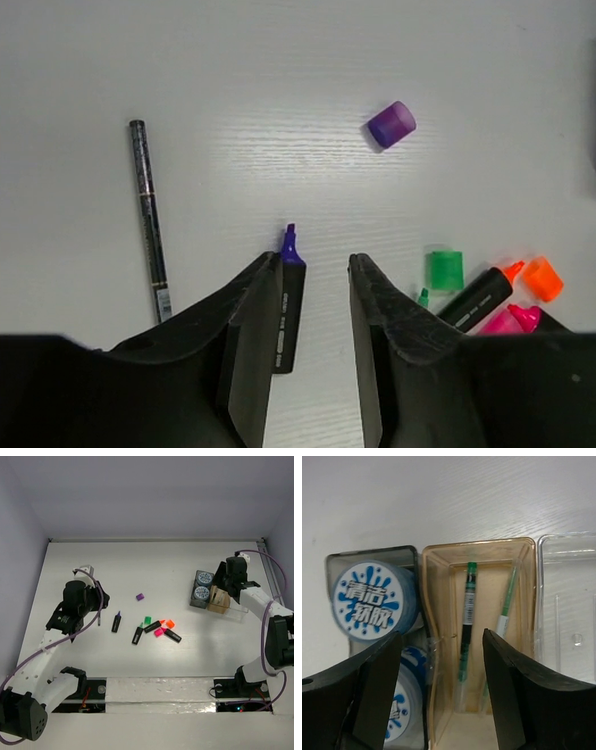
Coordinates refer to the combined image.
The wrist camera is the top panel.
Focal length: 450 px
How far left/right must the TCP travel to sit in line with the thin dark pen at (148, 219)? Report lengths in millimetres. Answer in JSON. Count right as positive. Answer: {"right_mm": -109}
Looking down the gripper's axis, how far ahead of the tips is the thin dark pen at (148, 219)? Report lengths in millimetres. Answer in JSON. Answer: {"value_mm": 92}
